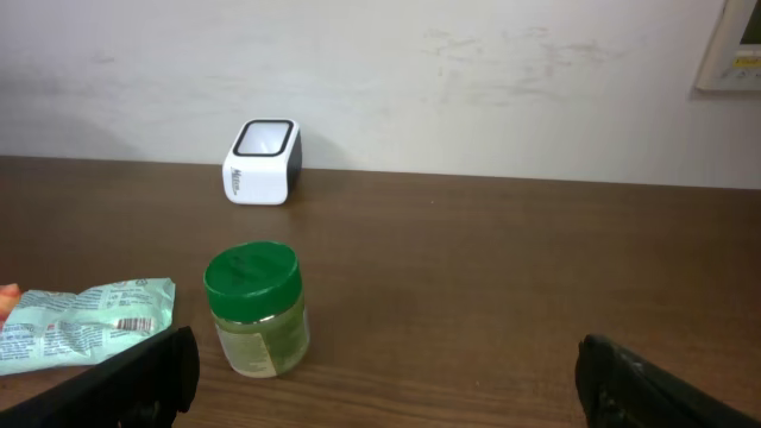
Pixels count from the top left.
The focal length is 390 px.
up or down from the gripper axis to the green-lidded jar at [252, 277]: down
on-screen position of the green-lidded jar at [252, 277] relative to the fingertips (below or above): above
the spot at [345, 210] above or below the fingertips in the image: above
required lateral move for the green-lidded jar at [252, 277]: left
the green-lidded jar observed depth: 262 mm
